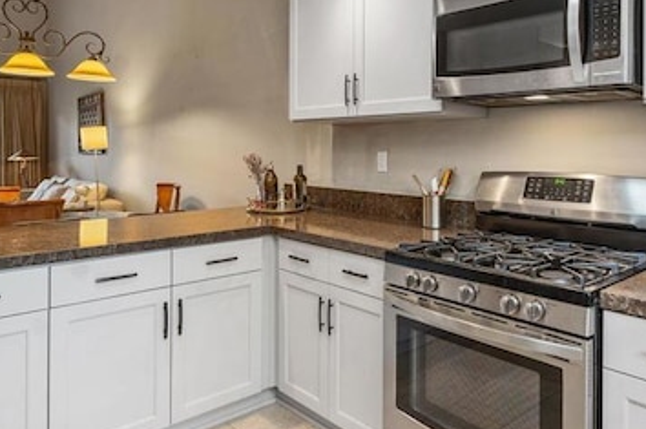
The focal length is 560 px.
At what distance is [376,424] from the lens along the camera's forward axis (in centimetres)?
231

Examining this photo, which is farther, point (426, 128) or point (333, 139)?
point (333, 139)

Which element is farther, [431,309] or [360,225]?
[360,225]

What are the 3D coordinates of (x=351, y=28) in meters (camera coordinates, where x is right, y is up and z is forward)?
(0.15, 0.94, 2.70)

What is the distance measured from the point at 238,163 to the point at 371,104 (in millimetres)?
2161

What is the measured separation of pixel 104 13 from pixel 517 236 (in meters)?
6.24

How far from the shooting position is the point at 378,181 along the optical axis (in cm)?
307

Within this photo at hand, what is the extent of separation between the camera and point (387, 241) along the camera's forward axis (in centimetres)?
229

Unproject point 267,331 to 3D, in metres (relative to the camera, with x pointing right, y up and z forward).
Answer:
(-0.26, -0.56, 2.83)

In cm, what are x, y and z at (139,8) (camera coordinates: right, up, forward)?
(-200, 228, 605)

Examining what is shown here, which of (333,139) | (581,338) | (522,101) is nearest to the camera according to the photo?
(581,338)

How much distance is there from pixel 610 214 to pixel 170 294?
1.80m

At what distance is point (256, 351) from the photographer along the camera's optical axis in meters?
2.80

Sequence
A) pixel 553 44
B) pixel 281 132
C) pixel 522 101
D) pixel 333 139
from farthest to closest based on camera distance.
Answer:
pixel 281 132 > pixel 333 139 > pixel 522 101 > pixel 553 44

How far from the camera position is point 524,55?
6.37 feet

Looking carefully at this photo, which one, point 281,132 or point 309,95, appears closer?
point 309,95

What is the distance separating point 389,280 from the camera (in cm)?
210

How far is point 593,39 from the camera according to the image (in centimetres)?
174

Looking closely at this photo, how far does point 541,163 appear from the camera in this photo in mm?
2283

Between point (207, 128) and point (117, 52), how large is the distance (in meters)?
2.37

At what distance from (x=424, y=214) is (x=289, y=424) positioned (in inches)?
46.1

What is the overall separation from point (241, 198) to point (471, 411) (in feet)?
10.3

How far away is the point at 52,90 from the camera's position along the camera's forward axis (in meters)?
8.51
